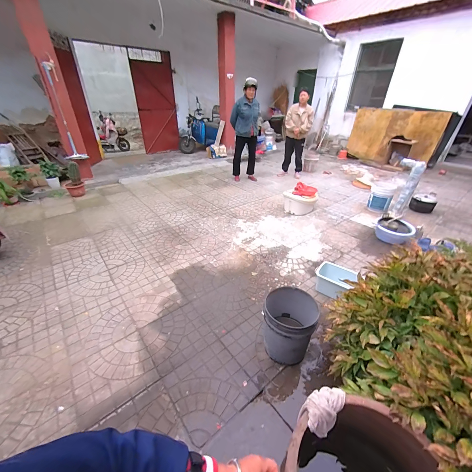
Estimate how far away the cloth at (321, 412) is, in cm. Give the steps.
Endpoints: (340, 388), (316, 436)
True size: about 19.6 cm
Size in pixels = sqrt((340 - 316)^2 + (436 - 388)^2) = 54 px
Focal length: about 230 px
Distance = focal length * true size / size in pixels = 230 * 19.6 / 54 = 83.5 cm
